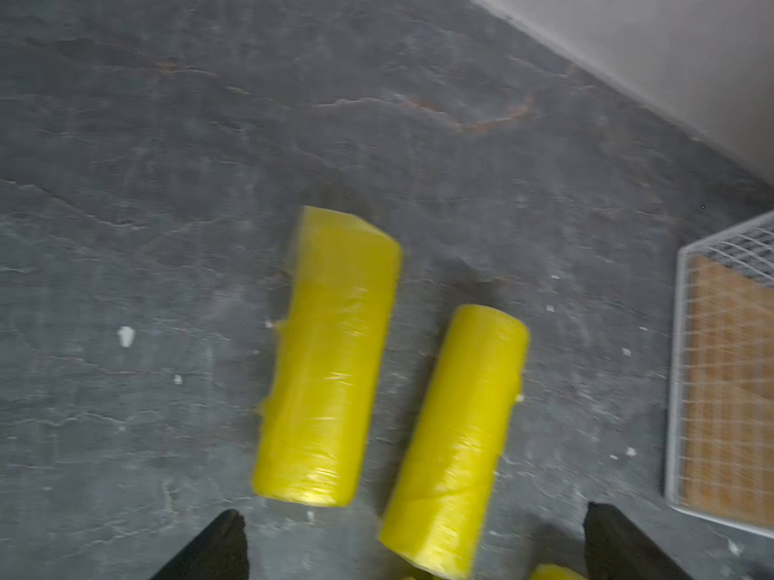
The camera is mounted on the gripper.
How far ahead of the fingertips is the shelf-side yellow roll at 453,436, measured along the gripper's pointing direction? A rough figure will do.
4 inches
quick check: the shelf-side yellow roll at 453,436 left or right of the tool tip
Right
